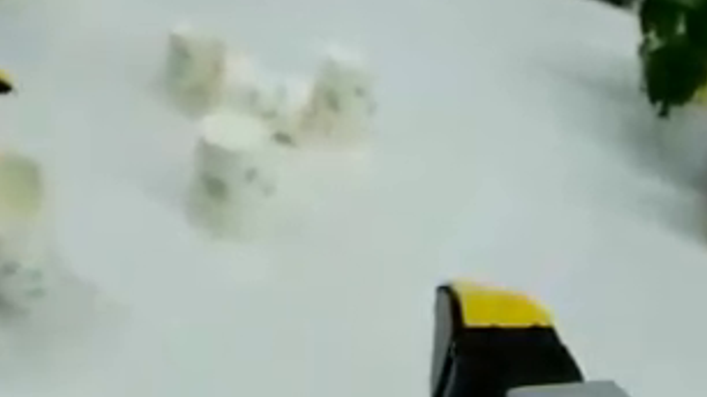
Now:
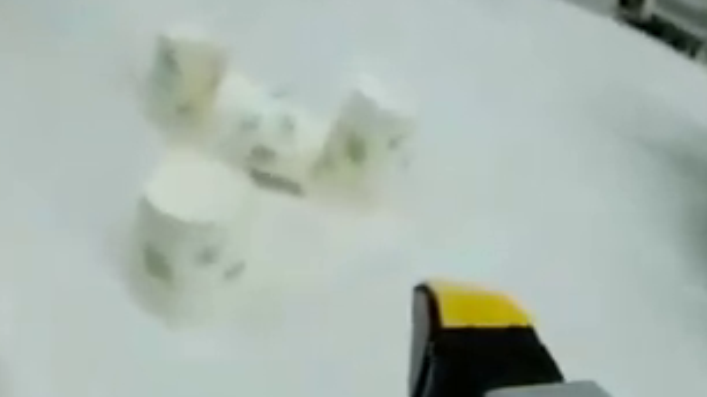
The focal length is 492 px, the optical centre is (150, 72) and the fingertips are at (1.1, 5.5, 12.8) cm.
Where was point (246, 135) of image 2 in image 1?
[253, 102]
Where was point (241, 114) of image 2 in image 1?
[246, 87]
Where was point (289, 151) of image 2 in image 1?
[284, 111]
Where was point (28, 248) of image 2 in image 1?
[102, 203]
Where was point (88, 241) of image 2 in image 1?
[144, 191]
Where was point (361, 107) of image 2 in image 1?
[332, 68]
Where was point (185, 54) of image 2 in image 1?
[195, 46]
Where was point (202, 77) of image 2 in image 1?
[209, 63]
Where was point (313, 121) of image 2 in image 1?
[299, 85]
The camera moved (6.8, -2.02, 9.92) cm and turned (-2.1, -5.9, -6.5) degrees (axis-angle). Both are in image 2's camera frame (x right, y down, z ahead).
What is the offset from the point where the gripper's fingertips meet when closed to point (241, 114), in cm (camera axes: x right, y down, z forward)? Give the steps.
Match in image 1: (246, 87)
Lens distortion: small
Corrected for the turn = (246, 87) rotated by (2.1, 5.9, 6.5) degrees = (298, 83)
Shift in x = 298 − 241 = 57 px
Pixels from centre = 298 − 150 = 148 px
Depth = (focal length × move right − pixels from centre × move ahead) ÷ shift = (492 × 6.8 − 148 × 9.92) ÷ 57 = (3345.6 − 1468.16) ÷ 57 = 1877.44 ÷ 57 = 32.9 cm
Right of the camera = (x − centre x) × depth ÷ focal length = (241 − 150) × 32.9 ÷ 492 = 6.1 cm
Down from the camera = (y − centre y) × depth ÷ focal length = (114 − 72) × 32.9 ÷ 492 = 2.8 cm
Offset = (right, down, depth) − fingertips = (6.1, 2.8, 32.9) − (1.1, 5.5, 12.8) = (5.0, -2.7, 20.1) cm
Is that point where the fingertips would close? no
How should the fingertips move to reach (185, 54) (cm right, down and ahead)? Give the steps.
Match in image 1: (195, 46)
Lens distortion: small
Corrected for the turn = (195, 46) rotated by (2.1, 5.9, 6.5) degrees = (251, 36)
Shift in x = 251 − 185 = 66 px
Pixels from centre = 251 − 150 = 101 px
Depth = (focal length × move right − pixels from centre × move ahead) ÷ shift = (492 × 6.8 − 101 × 9.92) ÷ 66 = (3345.6 − 1001.92) ÷ 66 = 2343.68 ÷ 66 = 35.5 cm
Right of the camera = (x − centre x) × depth ÷ focal length = (185 − 150) × 35.5 ÷ 492 = 2.5 cm
Down from the camera = (y − centre y) × depth ÷ focal length = (54 − 72) × 35.5 ÷ 492 = -1.3 cm
Offset = (right, down, depth) − fingertips = (2.5, -1.3, 35.5) − (1.1, 5.5, 12.8) = (1.4, -6.8, 22.7) cm
Is that point where the fingertips would close? no
